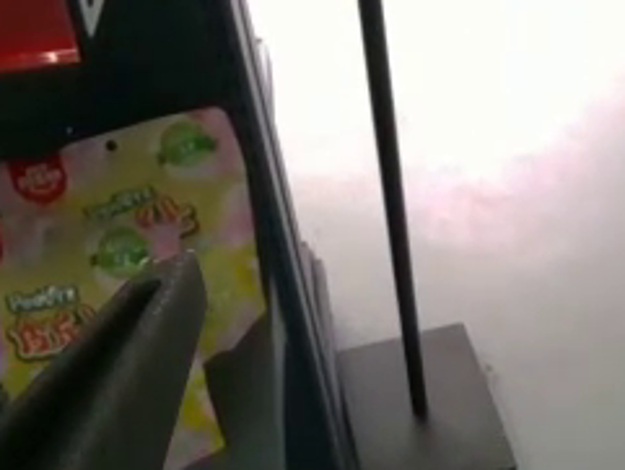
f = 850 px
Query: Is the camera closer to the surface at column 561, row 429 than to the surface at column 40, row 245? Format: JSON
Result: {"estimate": false}
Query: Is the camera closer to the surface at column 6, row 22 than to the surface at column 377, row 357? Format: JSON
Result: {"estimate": true}
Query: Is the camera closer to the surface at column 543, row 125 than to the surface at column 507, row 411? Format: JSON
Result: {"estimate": false}
